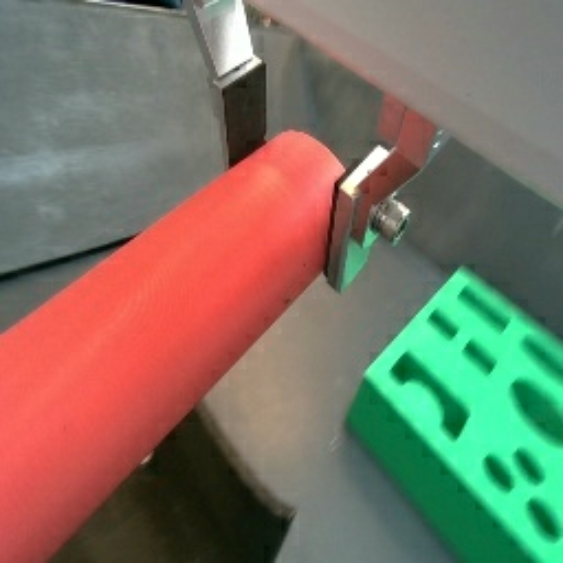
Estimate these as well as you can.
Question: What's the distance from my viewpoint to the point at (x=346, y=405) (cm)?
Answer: ~31.9 cm

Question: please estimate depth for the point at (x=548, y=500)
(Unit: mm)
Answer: ~245 mm

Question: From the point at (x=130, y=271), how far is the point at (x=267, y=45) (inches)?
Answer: ~21.4 in

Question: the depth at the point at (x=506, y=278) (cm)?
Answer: ~45.6 cm

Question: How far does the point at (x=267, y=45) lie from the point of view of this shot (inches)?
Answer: ~22.1 in

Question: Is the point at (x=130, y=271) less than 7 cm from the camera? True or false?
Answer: False

